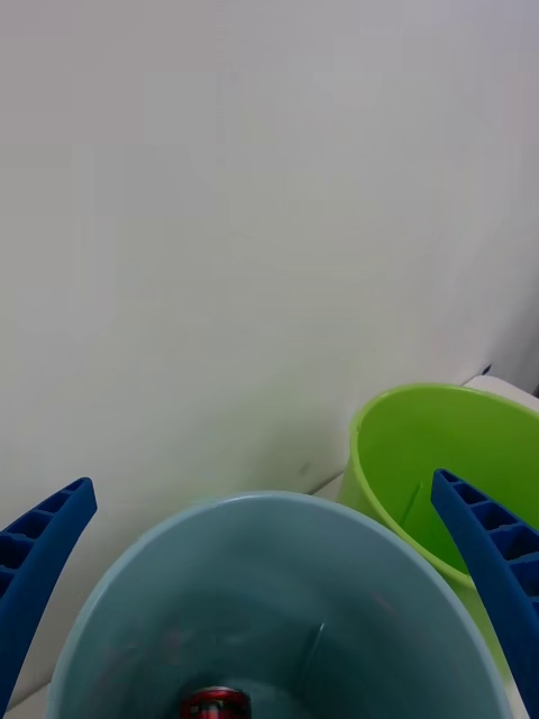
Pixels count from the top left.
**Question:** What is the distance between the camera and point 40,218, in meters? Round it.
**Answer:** about 0.20 m

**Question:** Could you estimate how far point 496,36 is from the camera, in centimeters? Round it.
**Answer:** about 35 cm

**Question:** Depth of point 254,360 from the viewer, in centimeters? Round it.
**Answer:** about 35 cm

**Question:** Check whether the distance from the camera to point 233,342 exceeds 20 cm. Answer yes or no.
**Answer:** yes

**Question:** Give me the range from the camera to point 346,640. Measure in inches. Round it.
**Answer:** about 10 in

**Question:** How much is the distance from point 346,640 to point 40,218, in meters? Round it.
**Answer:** about 0.28 m

